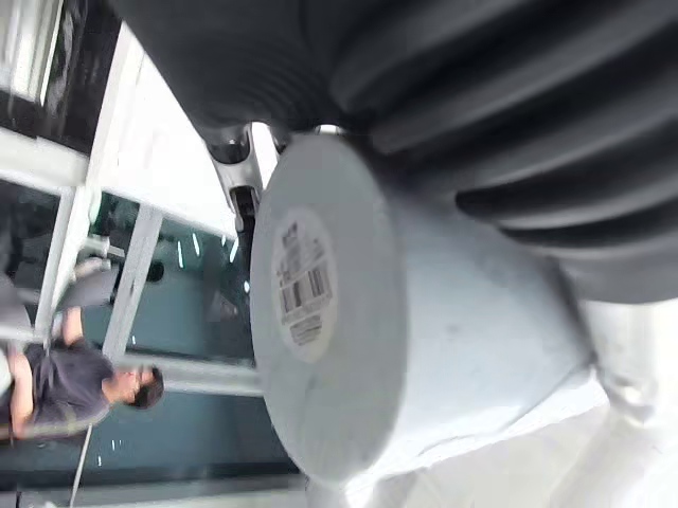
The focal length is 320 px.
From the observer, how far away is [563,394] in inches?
2.84

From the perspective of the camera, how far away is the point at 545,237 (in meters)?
0.06

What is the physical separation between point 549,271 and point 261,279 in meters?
0.08

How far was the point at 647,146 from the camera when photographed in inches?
1.72

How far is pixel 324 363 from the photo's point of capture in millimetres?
76

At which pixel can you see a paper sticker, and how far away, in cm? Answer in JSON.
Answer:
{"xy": [302, 277], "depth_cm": 8.2}

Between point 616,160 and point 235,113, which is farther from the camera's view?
point 235,113

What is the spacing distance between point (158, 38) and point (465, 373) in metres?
0.09

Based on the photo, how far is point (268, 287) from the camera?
0.327 ft

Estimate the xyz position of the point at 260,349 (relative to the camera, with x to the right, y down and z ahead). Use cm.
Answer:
(-2.9, 3.0, 10.7)

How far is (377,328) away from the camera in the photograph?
0.06m

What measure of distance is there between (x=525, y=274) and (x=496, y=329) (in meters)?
0.01

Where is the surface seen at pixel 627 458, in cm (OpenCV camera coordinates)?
(7.7, 5.5, 8.7)

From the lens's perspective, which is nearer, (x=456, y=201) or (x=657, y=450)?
(x=456, y=201)

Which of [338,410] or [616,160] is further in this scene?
[338,410]

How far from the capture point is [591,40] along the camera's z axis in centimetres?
3.9

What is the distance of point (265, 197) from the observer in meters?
0.10

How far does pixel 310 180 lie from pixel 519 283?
0.163ft
